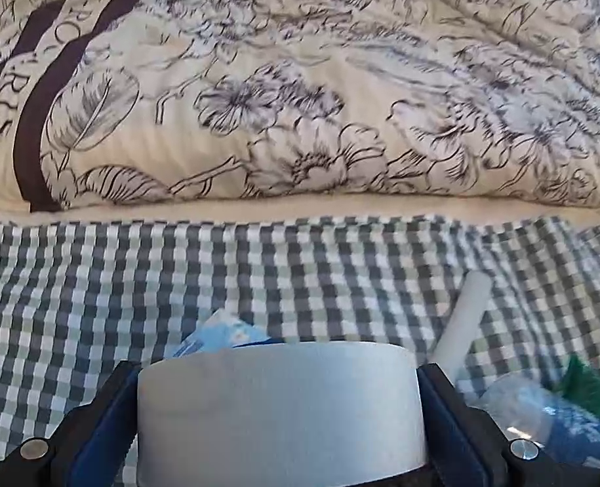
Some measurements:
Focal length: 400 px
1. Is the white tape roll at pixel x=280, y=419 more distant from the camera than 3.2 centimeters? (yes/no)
Yes.
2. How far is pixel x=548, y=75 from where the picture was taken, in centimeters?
It's 38.6 centimeters away.
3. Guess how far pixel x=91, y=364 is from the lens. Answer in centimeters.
About 22.7 centimeters from the camera.
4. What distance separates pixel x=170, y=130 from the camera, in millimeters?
About 297 millimeters from the camera.
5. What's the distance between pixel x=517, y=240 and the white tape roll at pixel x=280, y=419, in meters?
About 0.314 meters apart.
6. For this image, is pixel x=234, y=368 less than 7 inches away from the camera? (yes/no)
Yes.
